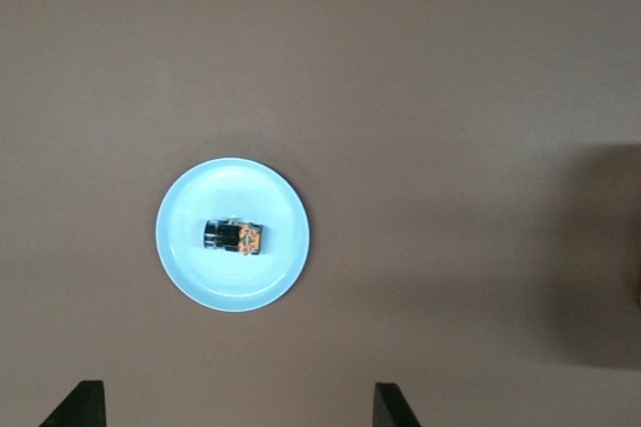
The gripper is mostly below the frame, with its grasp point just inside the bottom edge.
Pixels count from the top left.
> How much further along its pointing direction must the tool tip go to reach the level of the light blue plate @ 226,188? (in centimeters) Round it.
39 cm
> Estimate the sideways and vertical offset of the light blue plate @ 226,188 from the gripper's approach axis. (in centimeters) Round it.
4 cm to the left / 8 cm up
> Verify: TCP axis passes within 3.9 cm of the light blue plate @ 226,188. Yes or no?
no
